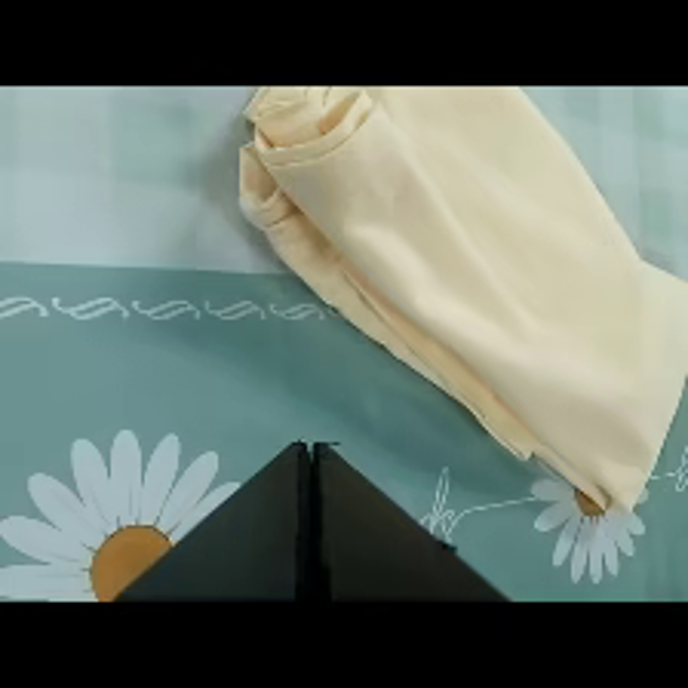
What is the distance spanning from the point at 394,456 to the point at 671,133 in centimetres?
35.5

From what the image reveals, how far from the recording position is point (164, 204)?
0.34 meters

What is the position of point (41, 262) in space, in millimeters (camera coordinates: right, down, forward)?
(-116, -39, 307)

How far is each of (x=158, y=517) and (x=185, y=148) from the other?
169 millimetres

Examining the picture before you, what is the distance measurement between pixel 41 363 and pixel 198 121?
5.34 inches

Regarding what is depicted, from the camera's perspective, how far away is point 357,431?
0.39m

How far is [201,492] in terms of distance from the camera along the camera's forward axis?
33.7cm

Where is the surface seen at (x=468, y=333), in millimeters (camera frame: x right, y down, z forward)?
(73, -11, 368)

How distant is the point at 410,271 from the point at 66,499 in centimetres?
18.7

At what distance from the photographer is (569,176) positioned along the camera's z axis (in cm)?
42.6

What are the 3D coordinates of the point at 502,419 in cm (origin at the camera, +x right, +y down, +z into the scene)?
(10.1, 3.5, 41.0)

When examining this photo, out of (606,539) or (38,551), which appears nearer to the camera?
(38,551)

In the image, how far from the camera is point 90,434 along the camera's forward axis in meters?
0.31

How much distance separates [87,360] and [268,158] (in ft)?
0.41

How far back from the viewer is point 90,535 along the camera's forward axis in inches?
12.14

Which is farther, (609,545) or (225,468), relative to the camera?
(609,545)

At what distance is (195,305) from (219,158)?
0.240 feet

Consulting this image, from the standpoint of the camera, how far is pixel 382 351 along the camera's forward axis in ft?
1.31

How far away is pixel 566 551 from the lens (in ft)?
1.52

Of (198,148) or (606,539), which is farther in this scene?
(606,539)

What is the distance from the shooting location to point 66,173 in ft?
1.03
